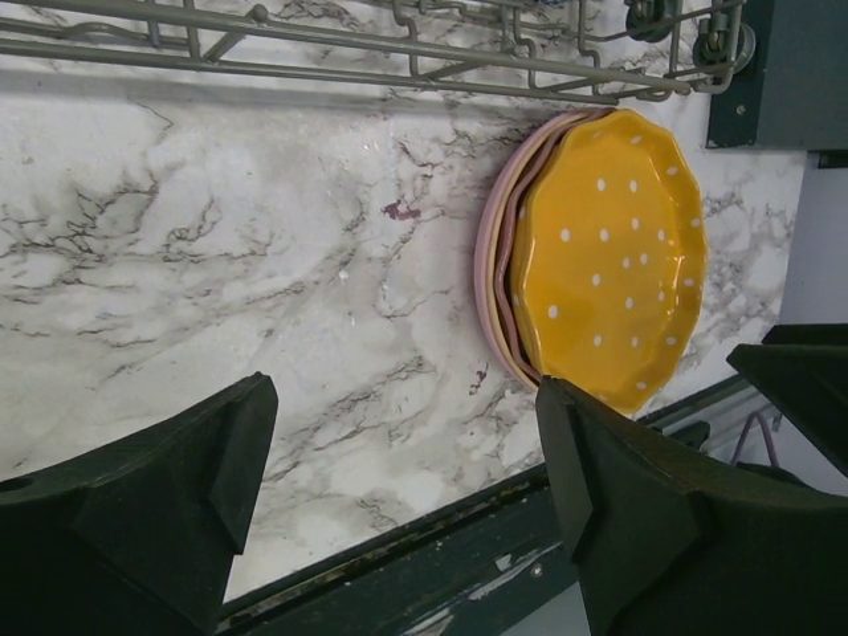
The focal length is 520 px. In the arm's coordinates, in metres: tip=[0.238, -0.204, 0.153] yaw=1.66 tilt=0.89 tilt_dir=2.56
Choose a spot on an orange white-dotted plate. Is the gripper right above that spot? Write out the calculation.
Orange white-dotted plate: pixel (607, 268)
Spot straight below the gripper: (244, 313)
Error right in the image ~ 0.224 m
Error up in the image ~ 0.012 m
Image right, in the arm's axes = (cos(yaw), sin(yaw)) = (cos(1.66), sin(1.66)) = (-0.089, 0.996)
Image up, in the arm's axes = (-sin(yaw), cos(yaw)) = (-0.996, -0.089)
Move = error right * image right + error up * image up = 0.224 * (-0.089, 0.996) + 0.012 * (-0.996, -0.089) = (-0.032, 0.222) m
Goal = tip + move = (0.238, -0.204) + (-0.032, 0.222) = (0.206, 0.018) m
Length of the move = sqrt((-0.032)**2 + 0.222**2) = 0.224 m
Lined up (within 0.02 m)? 0.224 >= 0.02, so no
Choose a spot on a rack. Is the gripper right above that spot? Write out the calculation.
Rack: pixel (151, 33)
Spot straight below the gripper: (244, 313)
Error right in the image ~ -0.031 m
Error up in the image ~ 0.121 m
Image right, in the arm's axes = (cos(yaw), sin(yaw)) = (cos(1.66), sin(1.66)) = (-0.089, 0.996)
Image up, in the arm's axes = (-sin(yaw), cos(yaw)) = (-0.996, -0.089)
Move = error right * image right + error up * image up = -0.031 * (-0.089, 0.996) + 0.121 * (-0.996, -0.089) = (-0.118, -0.042) m
Goal = tip + move = (0.238, -0.204) + (-0.118, -0.042) = (0.120, -0.246) m
Length of the move = sqrt((-0.118)**2 + (-0.042)**2) = 0.125 m
Lined up (within 0.02 m)? 0.125 >= 0.02, so no
